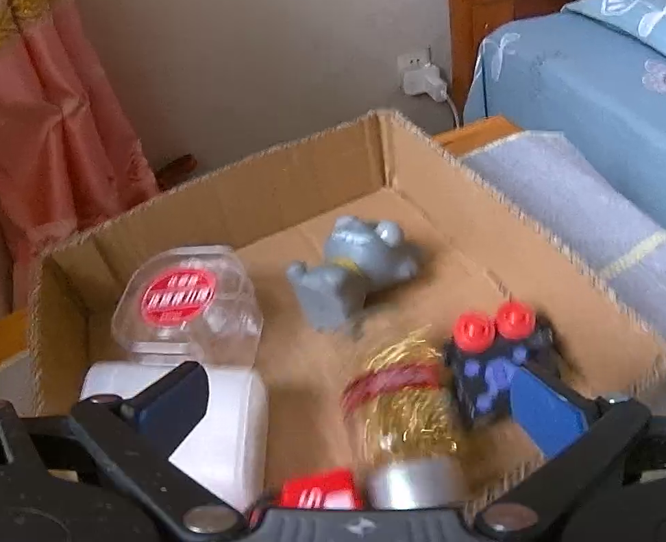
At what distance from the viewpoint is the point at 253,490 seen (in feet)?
0.651

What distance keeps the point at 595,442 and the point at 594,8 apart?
3.300 feet

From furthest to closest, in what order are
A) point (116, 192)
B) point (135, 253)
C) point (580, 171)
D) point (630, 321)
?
point (116, 192)
point (580, 171)
point (135, 253)
point (630, 321)

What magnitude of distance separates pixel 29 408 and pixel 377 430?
0.235 metres

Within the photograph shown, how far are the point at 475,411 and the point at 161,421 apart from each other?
14.0 cm

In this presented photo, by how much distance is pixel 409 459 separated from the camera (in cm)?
18.6

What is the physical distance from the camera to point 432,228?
1.067 ft

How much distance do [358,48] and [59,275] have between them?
35.02 inches

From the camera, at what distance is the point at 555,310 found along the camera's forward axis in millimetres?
230

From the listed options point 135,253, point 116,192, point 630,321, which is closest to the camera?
point 630,321

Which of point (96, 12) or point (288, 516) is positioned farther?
point (96, 12)

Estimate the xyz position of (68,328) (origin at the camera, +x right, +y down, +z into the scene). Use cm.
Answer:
(-15.9, 3.6, 27.6)

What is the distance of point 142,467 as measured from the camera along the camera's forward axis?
0.242 ft

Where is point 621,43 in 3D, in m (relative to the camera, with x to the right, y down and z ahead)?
(0.522, -0.410, 0.754)

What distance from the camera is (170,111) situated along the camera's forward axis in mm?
938

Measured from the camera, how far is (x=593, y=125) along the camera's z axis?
0.671m

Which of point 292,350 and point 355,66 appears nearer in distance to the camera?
point 292,350

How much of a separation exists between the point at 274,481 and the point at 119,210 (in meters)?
0.584

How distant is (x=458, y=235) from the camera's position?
0.989 feet

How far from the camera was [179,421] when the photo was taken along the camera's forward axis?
4.74 inches

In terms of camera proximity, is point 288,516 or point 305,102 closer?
point 288,516

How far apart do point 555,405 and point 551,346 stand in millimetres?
118

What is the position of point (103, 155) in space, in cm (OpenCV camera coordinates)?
(-33.4, -16.3, 67.6)
